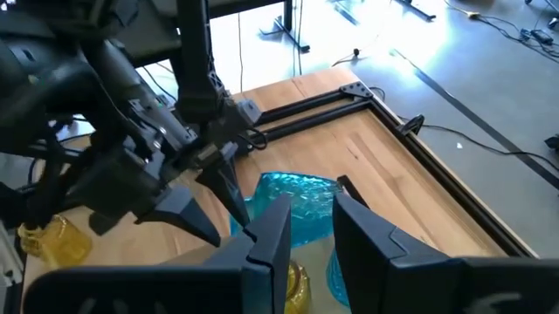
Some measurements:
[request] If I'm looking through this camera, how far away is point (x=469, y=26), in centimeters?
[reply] 265.2
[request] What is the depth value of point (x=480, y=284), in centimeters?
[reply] 3.5
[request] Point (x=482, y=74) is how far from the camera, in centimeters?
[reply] 218.2
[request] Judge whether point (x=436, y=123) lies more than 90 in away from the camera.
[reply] no
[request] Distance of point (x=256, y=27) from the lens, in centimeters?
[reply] 262.9
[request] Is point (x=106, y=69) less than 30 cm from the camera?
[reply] yes
